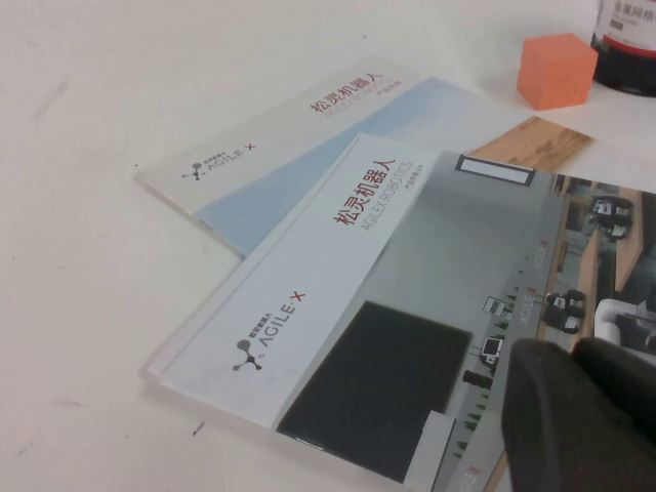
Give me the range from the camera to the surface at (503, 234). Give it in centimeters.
It's about 33.7 centimeters away.
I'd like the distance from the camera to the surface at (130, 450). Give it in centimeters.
Roughly 25.7 centimeters from the viewpoint.
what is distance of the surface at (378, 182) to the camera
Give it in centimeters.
That's 38.5 centimeters.
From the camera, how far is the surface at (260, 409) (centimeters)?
Around 26.4 centimeters.
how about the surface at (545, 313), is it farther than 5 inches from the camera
yes
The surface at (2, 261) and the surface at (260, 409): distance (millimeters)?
194 millimeters
